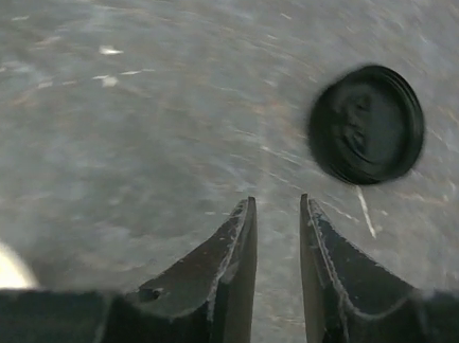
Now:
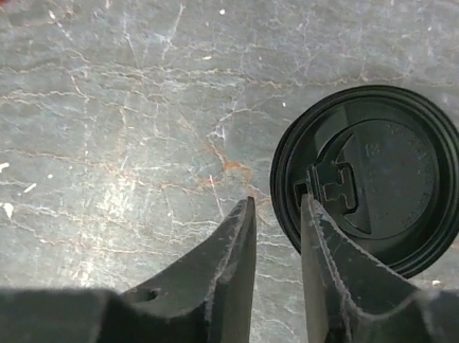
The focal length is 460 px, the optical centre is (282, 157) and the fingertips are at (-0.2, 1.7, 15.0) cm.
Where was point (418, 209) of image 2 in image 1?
[385, 159]
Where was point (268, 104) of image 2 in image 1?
[302, 75]
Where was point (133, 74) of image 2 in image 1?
[222, 29]
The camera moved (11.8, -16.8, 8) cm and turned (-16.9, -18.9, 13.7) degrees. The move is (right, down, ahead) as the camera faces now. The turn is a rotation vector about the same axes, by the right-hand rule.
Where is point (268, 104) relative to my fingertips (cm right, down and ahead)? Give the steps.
Match in image 1: (302, 75)
Lens distortion: small
With the camera's turn undone = (302, 75) rotated by (16.9, 18.9, -13.7) degrees = (430, -112)
Shift in y = -112 - 104 = -216 px
Pixels from centre = -112 - 157 = -269 px
Depth = (focal length * move down - pixels from centre * move ahead) / shift = (460 * (-16.8) - (-269) * 8) / (-216) = (-7728 - (-2152)) / (-216) = -5576 / (-216) = 25.8 cm
Right of the camera = (x - centre x) * depth / focal length = (268 - 282) * 25.8 / 460 = -0.8 cm
Down from the camera = (y - centre y) * depth / focal length = (104 - 157) * 25.8 / 460 = -3.0 cm
Offset = (right, down, depth) - fingertips = (-0.8, -3.0, 25.8) - (-0.2, 1.7, 15.0) = (-0.6, -4.7, 10.8) cm
Between the fingers? no
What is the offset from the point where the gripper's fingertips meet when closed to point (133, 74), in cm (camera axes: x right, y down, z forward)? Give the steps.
Match in image 1: (222, 29)
Lens distortion: small
With the camera's turn undone = (222, 29) rotated by (16.9, 18.9, -13.7) degrees = (326, -133)
Shift in y = -133 - 74 = -207 px
Pixels from centre = -133 - 157 = -290 px
Depth = (focal length * move down - pixels from centre * move ahead) / shift = (460 * (-16.8) - (-290) * 8) / (-207) = (-7728 - (-2320)) / (-207) = -5408 / (-207) = 26.1 cm
Right of the camera = (x - centre x) * depth / focal length = (133 - 282) * 26.1 / 460 = -8.5 cm
Down from the camera = (y - centre y) * depth / focal length = (74 - 157) * 26.1 / 460 = -4.7 cm
Offset = (right, down, depth) - fingertips = (-8.5, -4.7, 26.1) - (-0.2, 1.7, 15.0) = (-8.3, -6.4, 11.1) cm
Between the fingers? no
